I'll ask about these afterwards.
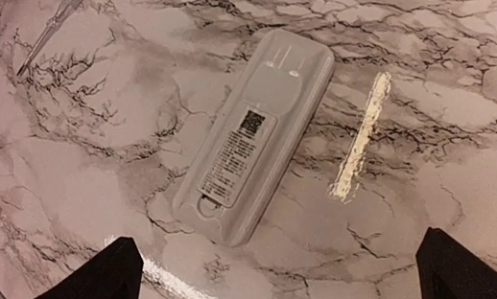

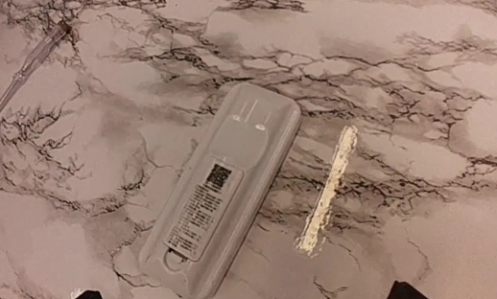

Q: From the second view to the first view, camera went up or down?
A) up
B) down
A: B) down
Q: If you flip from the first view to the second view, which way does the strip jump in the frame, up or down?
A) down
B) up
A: A) down
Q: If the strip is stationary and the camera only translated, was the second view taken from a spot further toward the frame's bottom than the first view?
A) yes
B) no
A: B) no
